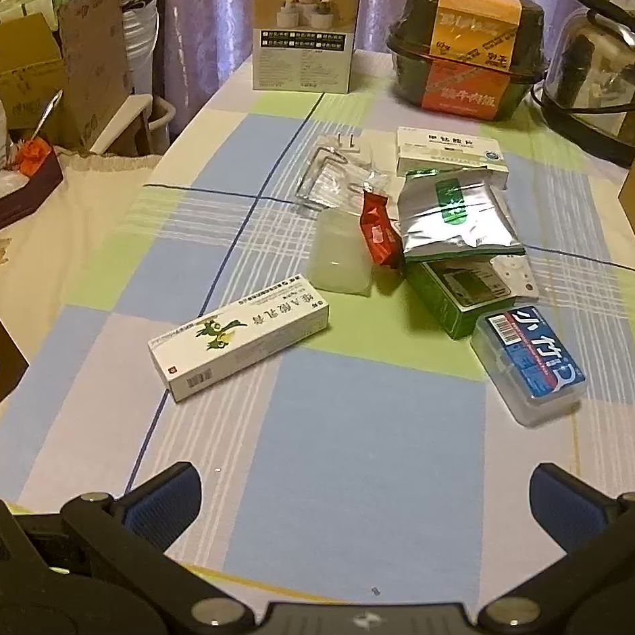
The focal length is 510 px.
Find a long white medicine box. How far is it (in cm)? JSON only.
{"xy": [240, 343], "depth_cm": 32.7}
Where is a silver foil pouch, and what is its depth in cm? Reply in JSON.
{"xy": [456, 213], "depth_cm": 34.6}
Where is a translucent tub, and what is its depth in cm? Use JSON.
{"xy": [340, 252], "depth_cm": 42.6}
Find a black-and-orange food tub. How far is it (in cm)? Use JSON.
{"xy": [468, 76], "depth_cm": 56.0}
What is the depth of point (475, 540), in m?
0.29
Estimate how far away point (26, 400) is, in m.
0.30
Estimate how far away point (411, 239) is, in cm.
34.1
